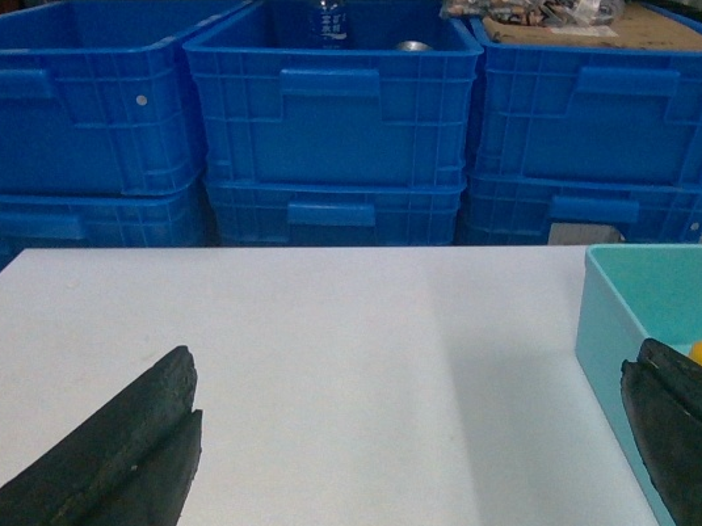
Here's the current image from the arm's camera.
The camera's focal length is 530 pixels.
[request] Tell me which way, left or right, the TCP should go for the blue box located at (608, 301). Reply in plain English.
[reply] It's right for the blue box located at (608, 301).
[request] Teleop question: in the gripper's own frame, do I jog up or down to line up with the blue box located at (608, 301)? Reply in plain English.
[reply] You'd move down.
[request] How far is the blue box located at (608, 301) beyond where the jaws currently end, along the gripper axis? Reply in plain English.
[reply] 8.8in along the approach axis.
